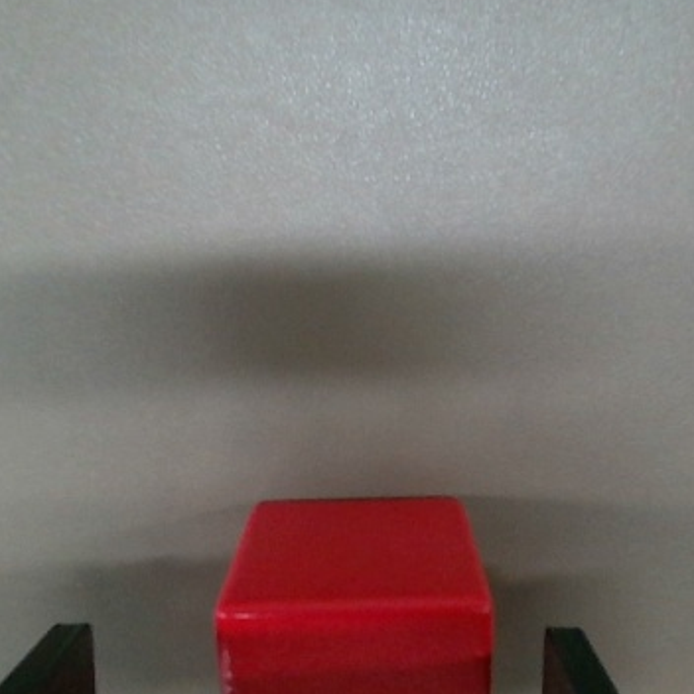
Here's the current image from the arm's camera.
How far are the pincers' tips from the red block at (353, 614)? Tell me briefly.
The gap from the gripper tips to the red block at (353, 614) is around 4.2 centimeters.
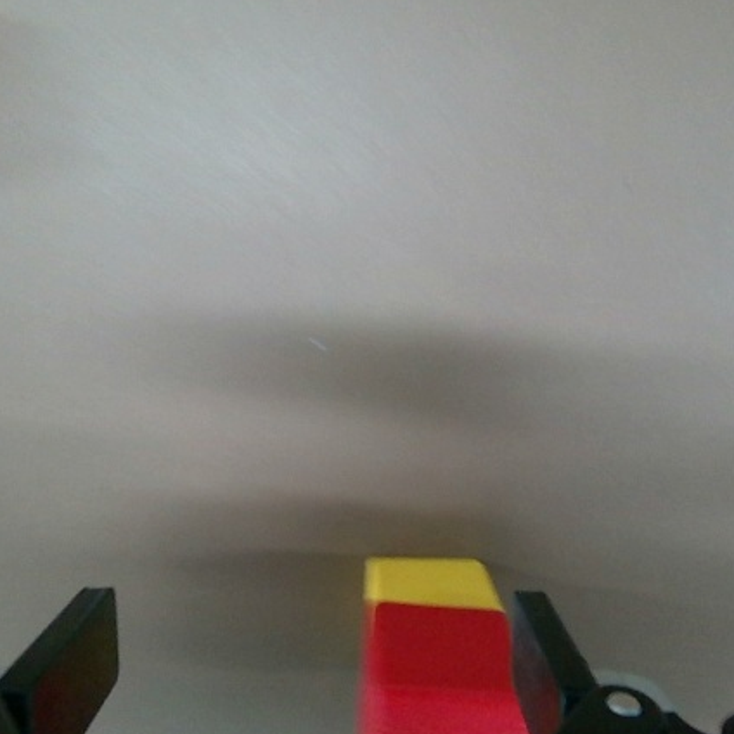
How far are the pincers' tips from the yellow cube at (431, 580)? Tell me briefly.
The gap from the gripper tips to the yellow cube at (431, 580) is around 11.7 centimeters.
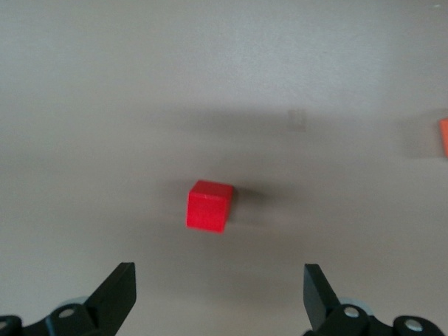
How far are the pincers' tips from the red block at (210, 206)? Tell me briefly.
The gap from the gripper tips to the red block at (210, 206) is around 19.0 centimeters.
